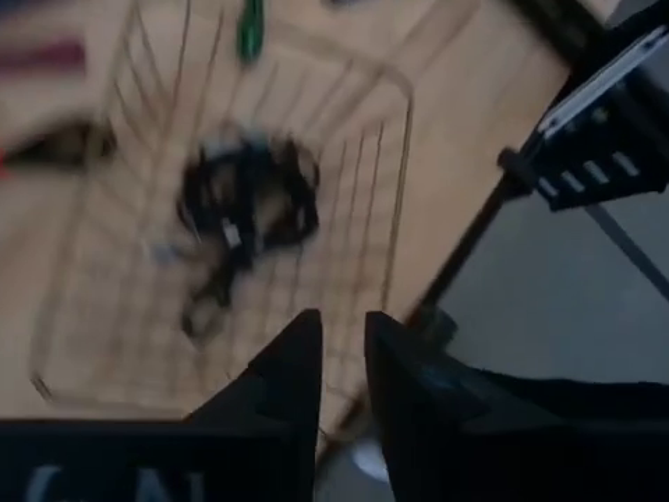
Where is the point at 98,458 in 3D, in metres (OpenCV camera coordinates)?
(-0.018, 0.016, 0.033)

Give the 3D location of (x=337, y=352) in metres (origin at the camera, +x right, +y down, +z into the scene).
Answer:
(0.003, 0.102, 0.456)

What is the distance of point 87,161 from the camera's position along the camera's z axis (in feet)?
1.253

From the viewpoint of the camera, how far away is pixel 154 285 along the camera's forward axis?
397 millimetres

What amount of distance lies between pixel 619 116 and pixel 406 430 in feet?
2.287

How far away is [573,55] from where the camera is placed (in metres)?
0.620

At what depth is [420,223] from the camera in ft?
1.662

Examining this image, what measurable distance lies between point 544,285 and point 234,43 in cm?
164.2

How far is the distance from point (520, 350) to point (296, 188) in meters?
1.532

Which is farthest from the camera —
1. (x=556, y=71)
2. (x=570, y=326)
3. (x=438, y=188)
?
(x=570, y=326)

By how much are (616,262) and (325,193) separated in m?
1.867

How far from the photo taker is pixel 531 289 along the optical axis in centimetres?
175.5

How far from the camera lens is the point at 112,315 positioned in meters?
0.382

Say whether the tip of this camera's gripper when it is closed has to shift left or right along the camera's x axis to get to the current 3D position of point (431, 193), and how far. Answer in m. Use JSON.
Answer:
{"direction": "right", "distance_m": 0.105}

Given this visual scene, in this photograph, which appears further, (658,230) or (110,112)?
(658,230)

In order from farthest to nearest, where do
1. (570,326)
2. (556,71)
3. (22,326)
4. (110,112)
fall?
(570,326) > (556,71) > (110,112) > (22,326)

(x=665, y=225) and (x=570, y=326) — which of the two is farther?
(x=665, y=225)

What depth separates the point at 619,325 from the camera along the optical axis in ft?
6.214

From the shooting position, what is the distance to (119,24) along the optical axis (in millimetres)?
411

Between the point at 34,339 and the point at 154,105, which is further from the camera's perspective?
the point at 154,105

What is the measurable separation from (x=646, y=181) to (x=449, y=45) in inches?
14.45

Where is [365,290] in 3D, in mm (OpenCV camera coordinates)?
(32, 42, 474)

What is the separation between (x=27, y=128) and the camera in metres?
0.373

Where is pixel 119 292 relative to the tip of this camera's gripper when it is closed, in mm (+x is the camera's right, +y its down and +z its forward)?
(-193, 16, 276)

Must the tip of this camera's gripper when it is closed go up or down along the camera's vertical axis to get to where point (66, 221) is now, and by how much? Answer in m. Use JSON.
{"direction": "up", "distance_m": 0.046}

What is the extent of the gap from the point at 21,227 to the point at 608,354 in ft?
6.782

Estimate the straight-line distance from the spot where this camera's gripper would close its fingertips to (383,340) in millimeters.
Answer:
24
